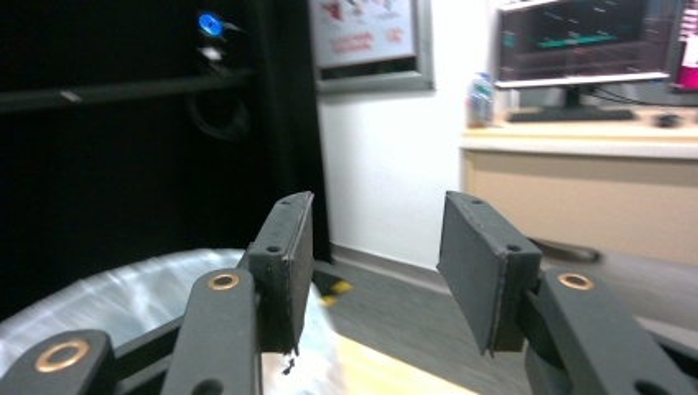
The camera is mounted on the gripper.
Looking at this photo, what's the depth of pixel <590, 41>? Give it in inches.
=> Its depth is about 54.5 inches.
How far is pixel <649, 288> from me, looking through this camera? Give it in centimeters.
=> Close to 148.2 centimeters.
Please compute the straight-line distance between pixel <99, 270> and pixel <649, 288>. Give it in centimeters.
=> Straight line: 210.0 centimeters.
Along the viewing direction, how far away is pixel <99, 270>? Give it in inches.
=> I'd say 45.4 inches.
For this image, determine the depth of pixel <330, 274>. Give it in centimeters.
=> About 185.9 centimeters from the camera.
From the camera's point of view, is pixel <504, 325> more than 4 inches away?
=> no
